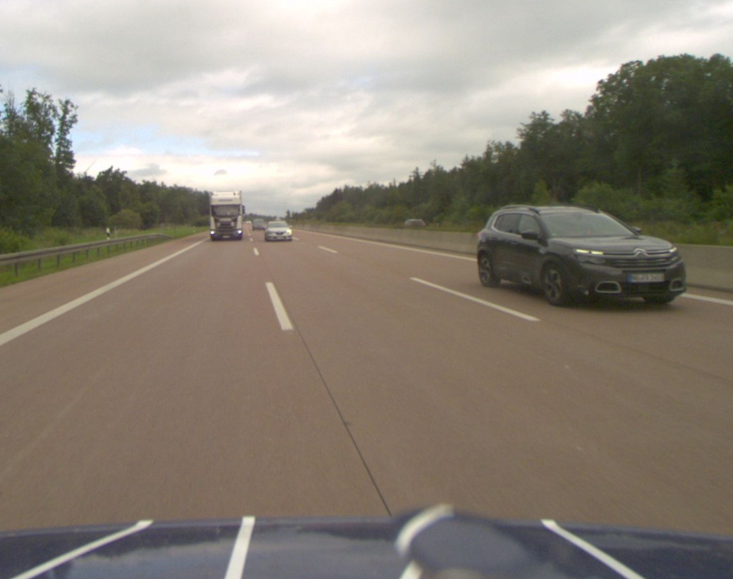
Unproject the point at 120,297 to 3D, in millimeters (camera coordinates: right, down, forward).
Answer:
(-5537, 208, 12197)

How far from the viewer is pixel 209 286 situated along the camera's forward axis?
14035mm

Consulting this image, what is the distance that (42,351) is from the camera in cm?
714

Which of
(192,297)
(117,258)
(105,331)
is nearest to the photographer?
(105,331)

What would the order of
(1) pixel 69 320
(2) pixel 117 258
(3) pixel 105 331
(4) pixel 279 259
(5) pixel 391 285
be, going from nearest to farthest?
(3) pixel 105 331 → (1) pixel 69 320 → (5) pixel 391 285 → (4) pixel 279 259 → (2) pixel 117 258

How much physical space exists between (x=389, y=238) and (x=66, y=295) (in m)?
25.6

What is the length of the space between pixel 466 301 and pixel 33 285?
443 inches

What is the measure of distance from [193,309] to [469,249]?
6494mm

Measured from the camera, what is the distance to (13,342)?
7600 mm

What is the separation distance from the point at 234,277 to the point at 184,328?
7410 millimetres

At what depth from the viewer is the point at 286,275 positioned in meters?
16.7

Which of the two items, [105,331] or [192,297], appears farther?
[192,297]

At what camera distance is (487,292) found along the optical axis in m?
12.8

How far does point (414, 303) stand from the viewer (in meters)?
11.3

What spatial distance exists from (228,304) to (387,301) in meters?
3.10

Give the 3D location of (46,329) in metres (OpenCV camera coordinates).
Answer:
(-5.14, 0.68, 8.58)

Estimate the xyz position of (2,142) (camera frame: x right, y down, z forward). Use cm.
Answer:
(-4088, -1605, 5730)

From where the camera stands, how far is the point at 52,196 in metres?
67.9

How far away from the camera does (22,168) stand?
58444 mm

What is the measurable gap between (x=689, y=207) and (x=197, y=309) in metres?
79.3

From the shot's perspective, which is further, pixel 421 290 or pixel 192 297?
pixel 421 290

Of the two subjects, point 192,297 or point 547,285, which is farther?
point 547,285

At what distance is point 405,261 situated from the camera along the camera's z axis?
21202 millimetres
